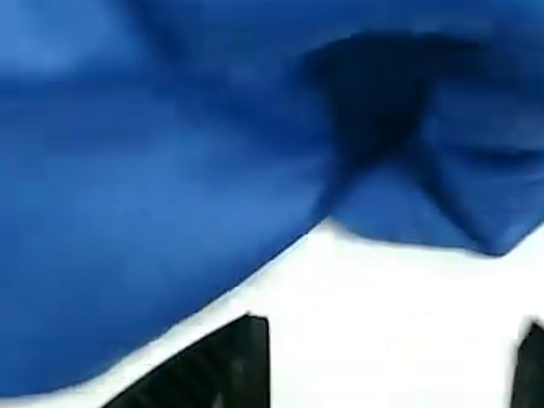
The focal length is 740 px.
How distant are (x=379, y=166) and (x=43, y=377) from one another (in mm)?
104

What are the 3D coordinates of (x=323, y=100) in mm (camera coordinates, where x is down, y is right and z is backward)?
(-23, 11, -163)

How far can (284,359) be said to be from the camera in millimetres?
196

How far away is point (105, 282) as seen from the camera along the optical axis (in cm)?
18.6

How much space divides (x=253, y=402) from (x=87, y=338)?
3.28 inches

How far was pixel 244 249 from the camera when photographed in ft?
0.589

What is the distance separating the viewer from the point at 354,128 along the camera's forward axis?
0.166m

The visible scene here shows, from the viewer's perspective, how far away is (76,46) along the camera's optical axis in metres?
0.157

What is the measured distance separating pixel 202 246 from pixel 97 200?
1.06 inches

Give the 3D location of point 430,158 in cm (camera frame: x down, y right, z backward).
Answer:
(-1.0, 3.6, -16.7)

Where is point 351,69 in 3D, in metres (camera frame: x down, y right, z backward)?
(-0.029, 0.017, -0.159)

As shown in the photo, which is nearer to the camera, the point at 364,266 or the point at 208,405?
the point at 208,405

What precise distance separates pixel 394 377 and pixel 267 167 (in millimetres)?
69

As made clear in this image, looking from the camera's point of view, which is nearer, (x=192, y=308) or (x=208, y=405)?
(x=208, y=405)

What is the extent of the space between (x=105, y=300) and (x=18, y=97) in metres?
0.054

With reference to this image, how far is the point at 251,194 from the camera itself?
0.576ft

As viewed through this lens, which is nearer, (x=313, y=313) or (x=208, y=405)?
(x=208, y=405)

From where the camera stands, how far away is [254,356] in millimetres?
123

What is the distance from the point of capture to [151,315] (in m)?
0.188

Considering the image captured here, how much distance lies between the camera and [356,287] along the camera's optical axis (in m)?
0.185

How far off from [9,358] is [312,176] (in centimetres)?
9.3
